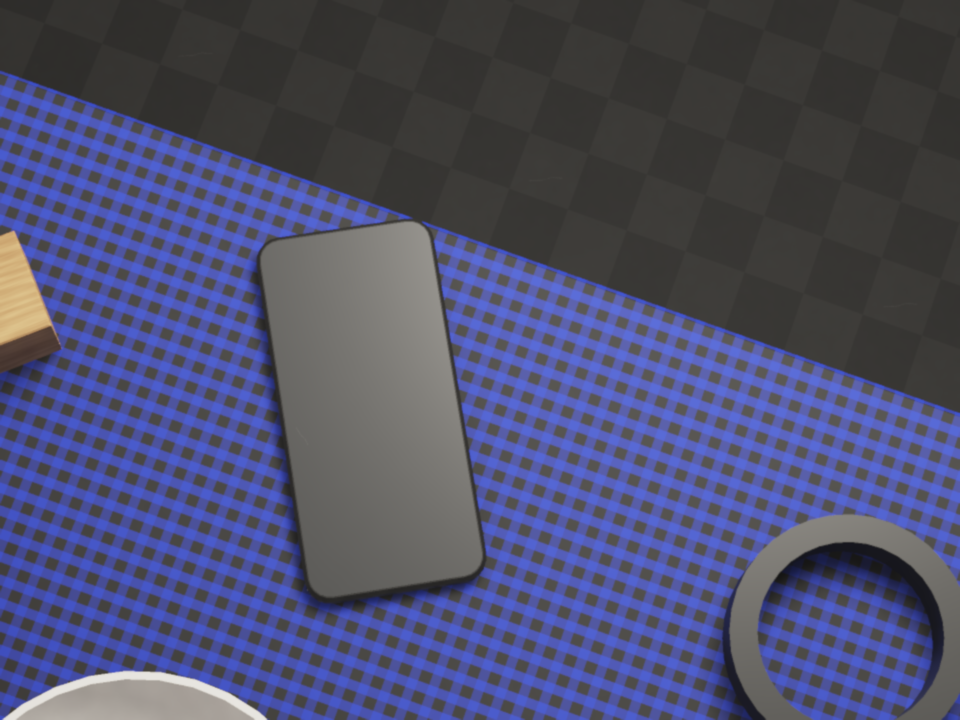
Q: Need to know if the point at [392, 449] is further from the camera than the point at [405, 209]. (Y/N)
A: N
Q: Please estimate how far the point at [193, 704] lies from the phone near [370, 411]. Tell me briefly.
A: Looks like 0.144m.
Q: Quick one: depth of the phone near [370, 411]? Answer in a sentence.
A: I'd say 1.152m.
